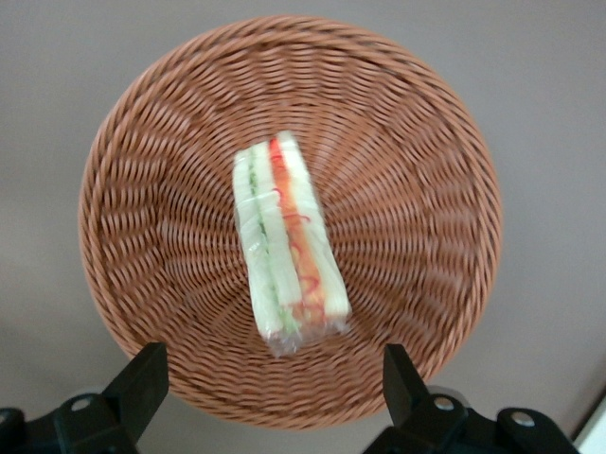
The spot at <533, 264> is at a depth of 31 centimetres.
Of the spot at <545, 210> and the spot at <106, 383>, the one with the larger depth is the spot at <106, 383>.
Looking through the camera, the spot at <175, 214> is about 30 centimetres away.
